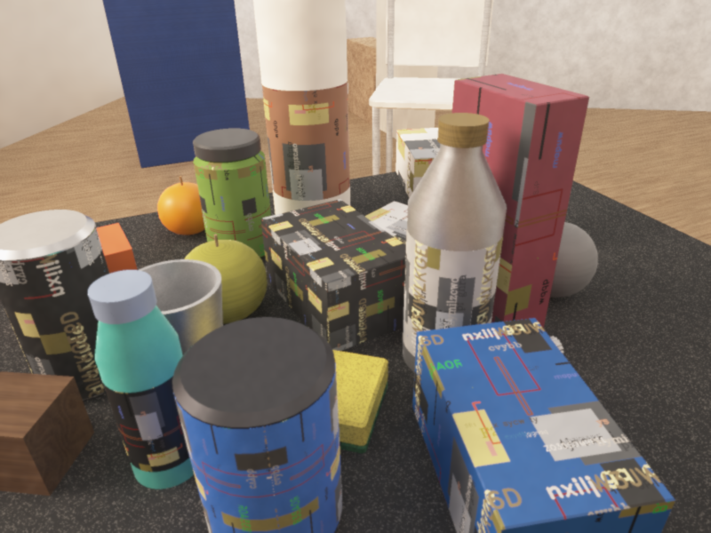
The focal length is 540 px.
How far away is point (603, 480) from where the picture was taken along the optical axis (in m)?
0.239

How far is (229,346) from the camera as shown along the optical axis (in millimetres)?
255

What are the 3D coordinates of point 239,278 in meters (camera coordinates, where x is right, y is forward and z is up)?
(-0.091, 0.421, -0.009)

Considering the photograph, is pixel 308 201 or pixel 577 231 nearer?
pixel 577 231

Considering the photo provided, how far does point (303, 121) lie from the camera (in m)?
0.533

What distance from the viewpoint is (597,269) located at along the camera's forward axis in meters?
0.520

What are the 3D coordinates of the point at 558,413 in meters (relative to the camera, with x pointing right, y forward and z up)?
(0.104, 0.274, -0.075)

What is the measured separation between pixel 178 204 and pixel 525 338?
1.280 feet

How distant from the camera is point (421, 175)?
63.9cm

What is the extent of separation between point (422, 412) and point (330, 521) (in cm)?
9.3

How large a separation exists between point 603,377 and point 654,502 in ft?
0.560

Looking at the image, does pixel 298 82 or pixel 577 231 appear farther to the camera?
pixel 298 82

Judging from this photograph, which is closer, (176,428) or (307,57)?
(176,428)

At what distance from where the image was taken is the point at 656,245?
1.836ft

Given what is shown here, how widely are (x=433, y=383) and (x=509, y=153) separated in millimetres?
156

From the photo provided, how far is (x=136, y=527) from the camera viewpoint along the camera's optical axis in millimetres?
295

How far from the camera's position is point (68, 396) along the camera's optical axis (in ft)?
1.070
